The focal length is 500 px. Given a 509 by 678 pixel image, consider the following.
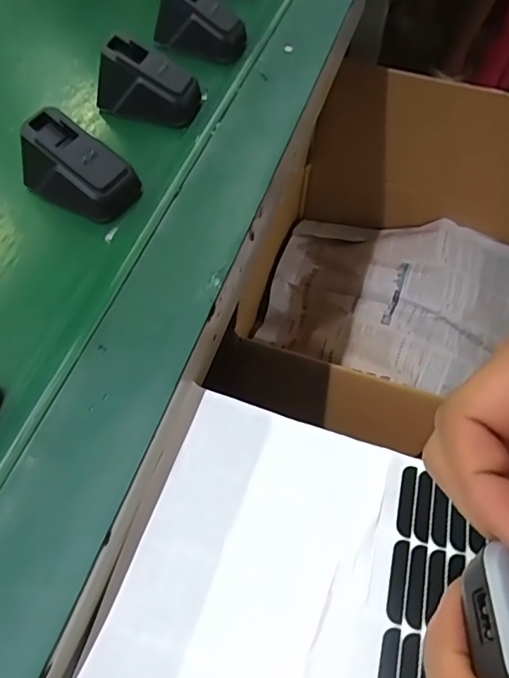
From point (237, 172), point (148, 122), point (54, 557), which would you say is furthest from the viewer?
point (148, 122)

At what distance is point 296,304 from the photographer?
2.651 feet

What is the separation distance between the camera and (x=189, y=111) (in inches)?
14.41

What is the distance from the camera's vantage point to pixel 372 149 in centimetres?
76.9

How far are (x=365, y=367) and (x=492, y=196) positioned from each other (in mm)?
333

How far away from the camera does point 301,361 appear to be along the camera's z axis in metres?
0.649

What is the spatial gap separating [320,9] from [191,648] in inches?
19.40

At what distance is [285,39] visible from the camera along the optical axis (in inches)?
16.29

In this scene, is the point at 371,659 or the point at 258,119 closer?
the point at 371,659

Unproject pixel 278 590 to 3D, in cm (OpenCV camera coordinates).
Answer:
(1.1, 11.7, 23.5)

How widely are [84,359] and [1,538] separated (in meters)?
0.087

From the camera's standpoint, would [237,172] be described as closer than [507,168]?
Yes

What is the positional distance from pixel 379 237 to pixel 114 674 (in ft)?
2.510

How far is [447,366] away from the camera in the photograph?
0.726m

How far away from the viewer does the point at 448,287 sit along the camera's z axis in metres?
0.769

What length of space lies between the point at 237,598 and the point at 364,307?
1.892 ft

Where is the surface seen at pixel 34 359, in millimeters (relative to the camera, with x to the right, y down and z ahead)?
(-118, 11, 270)

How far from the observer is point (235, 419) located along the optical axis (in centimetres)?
27.9

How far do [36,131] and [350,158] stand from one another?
592 millimetres

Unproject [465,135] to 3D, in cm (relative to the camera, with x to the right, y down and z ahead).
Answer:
(29.5, -28.4, 70.4)

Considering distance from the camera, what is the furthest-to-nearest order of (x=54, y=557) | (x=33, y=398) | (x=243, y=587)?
(x=33, y=398), (x=243, y=587), (x=54, y=557)

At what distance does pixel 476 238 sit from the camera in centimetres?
82.3

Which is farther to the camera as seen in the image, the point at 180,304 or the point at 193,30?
the point at 193,30
